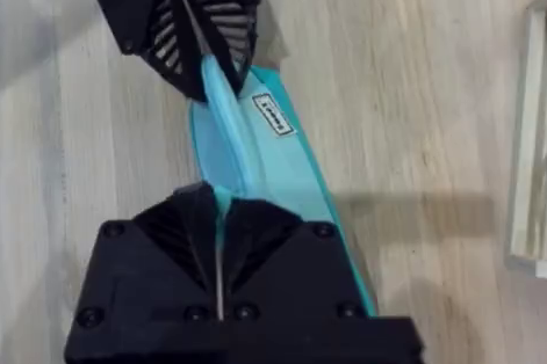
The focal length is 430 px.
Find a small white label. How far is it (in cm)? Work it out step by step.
Pixel: (265, 103)
Endpoints: (259, 95), (288, 135)
Apparent size = √((288 - 259)² + (135 - 95)²) = 49 px
Real size ≈ 3.3 cm
Distance = focal length × real size / apparent size = 430 × 3.3 / 49 = 29.0 cm
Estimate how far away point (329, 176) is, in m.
0.317
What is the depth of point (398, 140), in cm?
30.9
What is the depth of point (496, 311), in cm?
28.9
